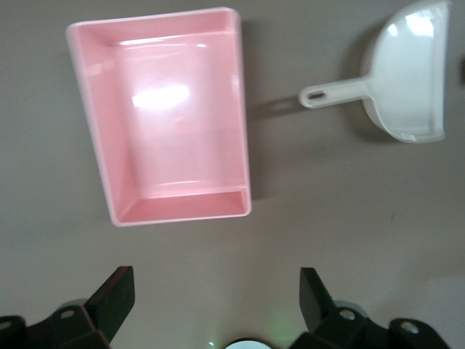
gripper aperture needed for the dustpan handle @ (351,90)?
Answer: 1.4 inches
